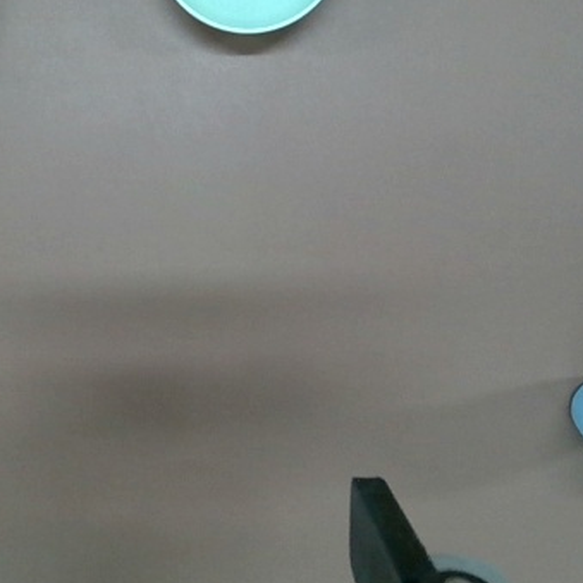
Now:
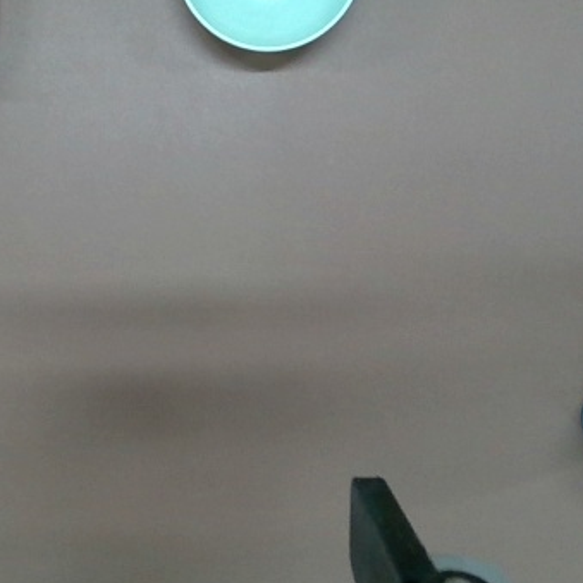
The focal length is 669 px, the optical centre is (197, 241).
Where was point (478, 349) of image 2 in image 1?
[465, 339]
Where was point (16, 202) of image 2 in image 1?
out of view
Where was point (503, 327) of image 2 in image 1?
[490, 317]
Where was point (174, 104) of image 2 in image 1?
[154, 87]
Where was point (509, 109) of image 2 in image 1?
[498, 93]
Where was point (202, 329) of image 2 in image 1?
[183, 318]
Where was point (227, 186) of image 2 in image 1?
[209, 172]
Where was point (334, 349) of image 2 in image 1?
[318, 339]
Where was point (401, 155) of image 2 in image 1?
[386, 141]
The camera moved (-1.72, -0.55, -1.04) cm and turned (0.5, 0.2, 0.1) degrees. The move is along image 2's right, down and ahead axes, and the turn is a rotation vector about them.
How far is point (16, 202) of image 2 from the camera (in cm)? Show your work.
Match in image 1: out of view, so can't triangulate
Estimated depth: about 54.6 cm
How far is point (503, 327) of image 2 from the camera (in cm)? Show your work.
Match in image 1: (490, 317)
Lens distortion: small
Without the rotation = (490, 317) rotated by (-0.5, -0.2, -0.1) degrees = (488, 322)
Parallax in x = 488 - 503 = -15 px
Pixels from centre = 488 - 197 = 291 px
Depth = (focal length * move right - pixels from centre * move ahead) / parallax = (669 * (-1.72) - 291 * (-1.04)) / (-15) = (-1150.68 - (-302.64)) / (-15) = -848.04 / (-15) = 56.5 cm
